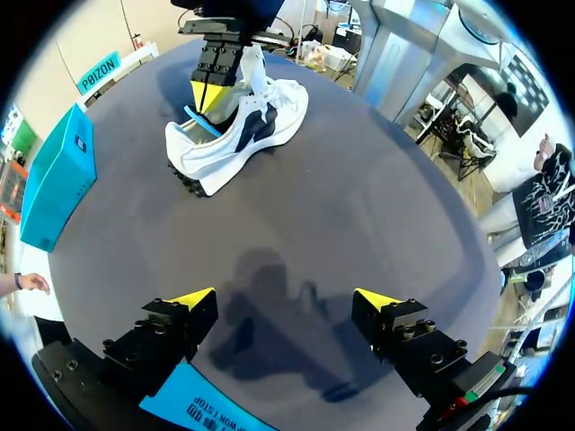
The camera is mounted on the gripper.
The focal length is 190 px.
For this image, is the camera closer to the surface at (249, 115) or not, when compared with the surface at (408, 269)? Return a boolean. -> true
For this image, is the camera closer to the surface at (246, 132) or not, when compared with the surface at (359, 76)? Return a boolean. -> true
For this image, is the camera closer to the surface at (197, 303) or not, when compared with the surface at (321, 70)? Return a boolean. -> true
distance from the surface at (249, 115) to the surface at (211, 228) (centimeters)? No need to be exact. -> 17 centimeters
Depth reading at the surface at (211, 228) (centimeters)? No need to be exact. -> 26 centimeters
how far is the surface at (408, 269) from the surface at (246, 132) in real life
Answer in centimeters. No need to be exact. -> 33 centimeters
